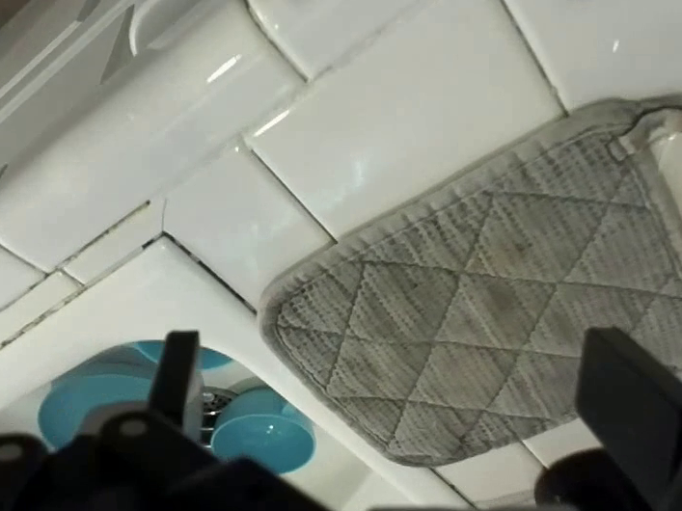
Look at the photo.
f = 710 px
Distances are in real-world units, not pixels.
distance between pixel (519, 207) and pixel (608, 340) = 16.6 cm
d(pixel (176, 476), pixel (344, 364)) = 27.5 cm
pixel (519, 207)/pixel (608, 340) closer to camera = Pixel (608, 340)
